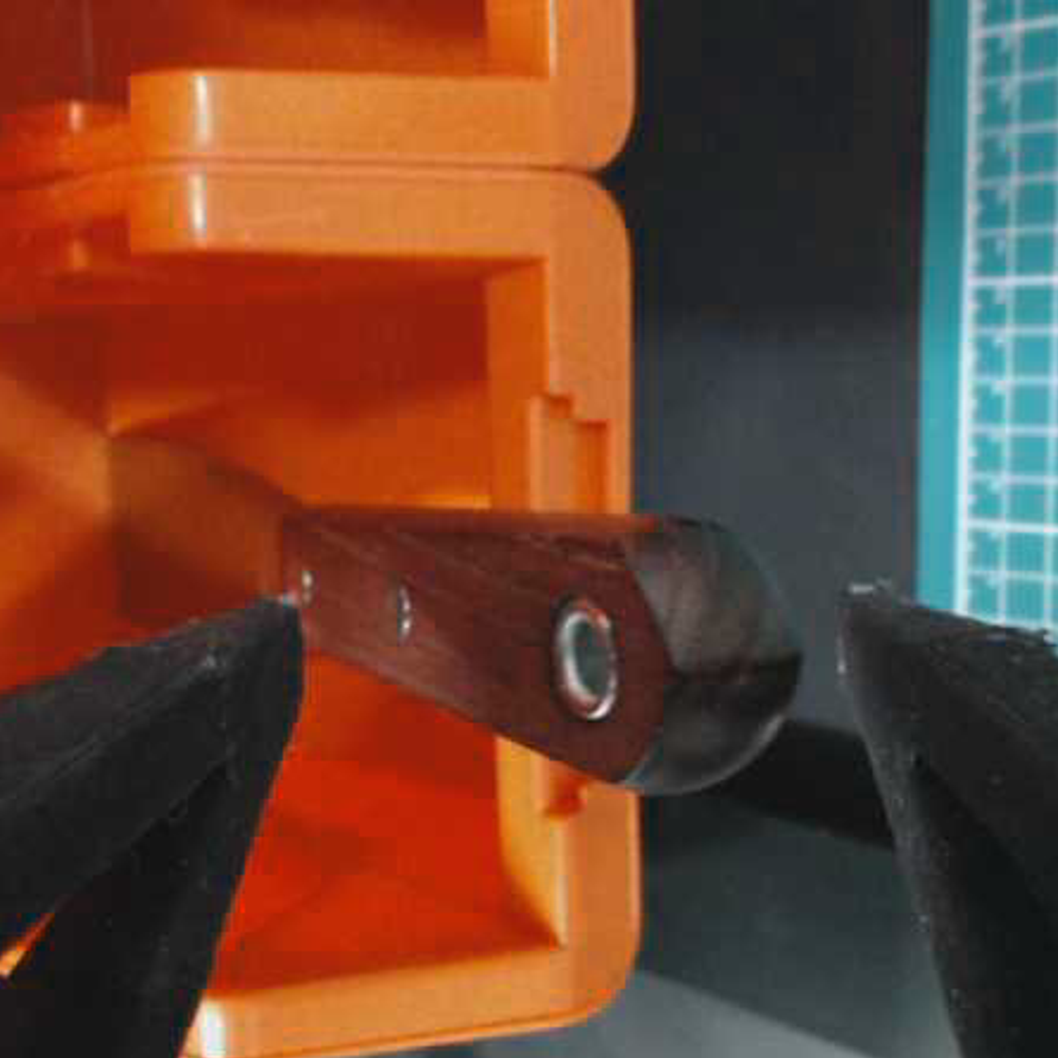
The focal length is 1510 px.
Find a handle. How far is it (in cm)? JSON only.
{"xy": [621, 643], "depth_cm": 13.4}
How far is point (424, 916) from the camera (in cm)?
19.8
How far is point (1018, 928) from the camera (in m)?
0.126
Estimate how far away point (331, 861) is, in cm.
22.1
